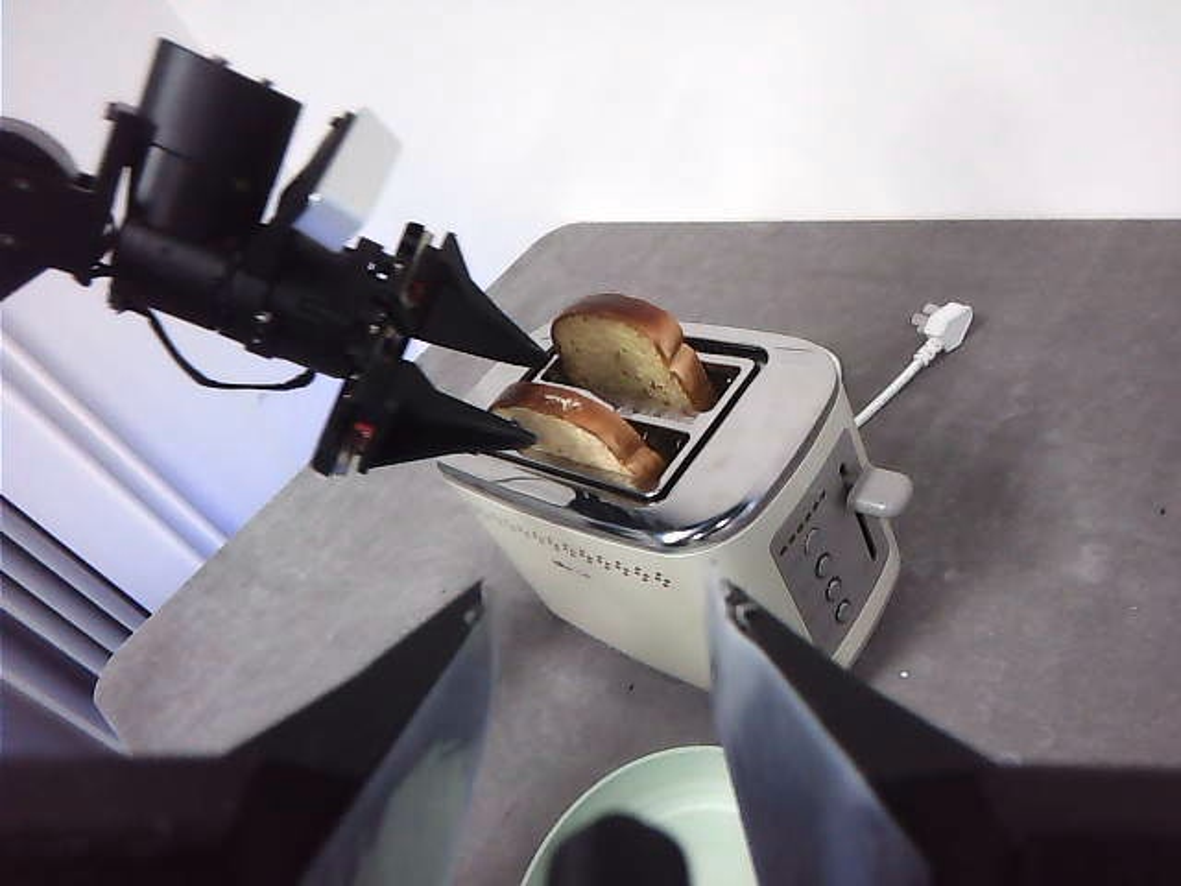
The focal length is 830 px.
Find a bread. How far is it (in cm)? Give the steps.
Location: (576, 429)
Edges: (496, 399), (661, 458)
Apparent size = √((661 − 496)² + (458 − 399)²) = 175 px
Physical size ≈ 9.9 cm
Distance from the camera = focal length × physical size / apparent size = 830 × 9.9 / 175 = 47.0 cm
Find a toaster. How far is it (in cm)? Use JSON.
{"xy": [768, 502], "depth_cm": 39.5}
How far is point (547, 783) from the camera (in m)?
0.54
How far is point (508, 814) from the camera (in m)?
0.53
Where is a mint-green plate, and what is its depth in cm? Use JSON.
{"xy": [678, 792], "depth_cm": 47.2}
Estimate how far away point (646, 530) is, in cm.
40.4
